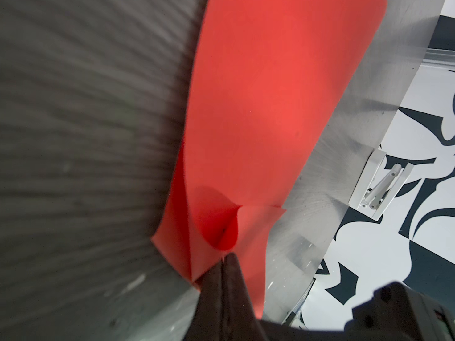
**Is the robot's tool lined up with the paper near [269, 83], allowing 1.5 inches of error? Return a boolean.**
false

**What forward advance puts the fingertips level with the paper near [269, 83] (inches)? Just the number.**
0.4

